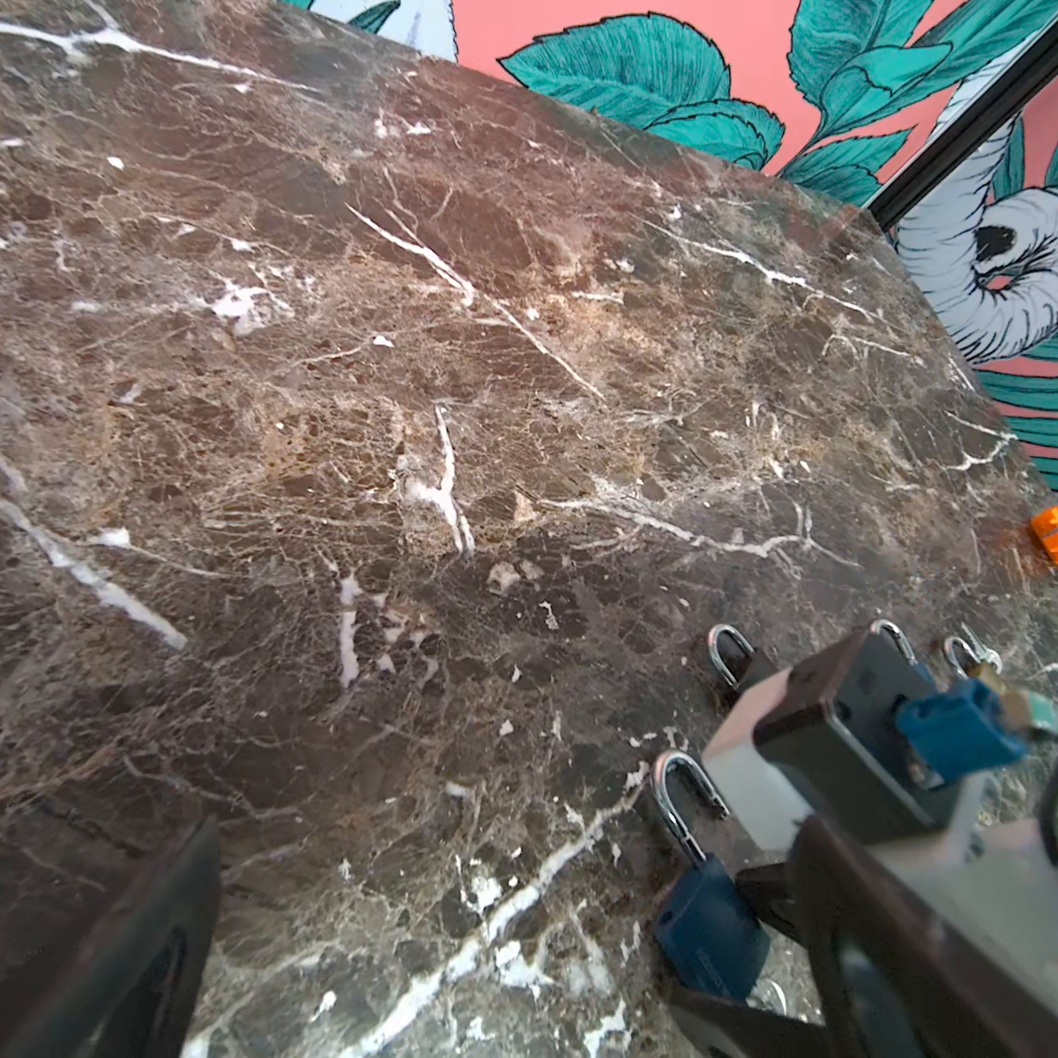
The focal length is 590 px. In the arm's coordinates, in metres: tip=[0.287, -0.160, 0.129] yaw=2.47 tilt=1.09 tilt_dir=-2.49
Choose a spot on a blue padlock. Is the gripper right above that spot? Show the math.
Blue padlock: at (713, 938)
Spot straight below the gripper: (331, 886)
Error right in the picture ~ 0.134 m
Error up in the picture ~ -0.015 m
Picture right, in the arm's axes = (cos(yaw), sin(yaw)) = (cos(2.47), sin(2.47)) = (-0.783, 0.622)
Picture up, in the arm's axes = (-sin(yaw), cos(yaw)) = (-0.622, -0.783)
Move = error right * picture right + error up * picture up = 0.134 * (-0.783, 0.622) + (-0.015) * (-0.622, -0.783) = (-0.096, 0.095) m
Goal = tip + move = (0.287, -0.160) + (-0.096, 0.095) = (0.191, -0.065) m
Distance to move = sqrt((-0.096)**2 + 0.095**2) = 0.135 m
Lined up (within 0.02 m)? 0.135 >= 0.02, so no
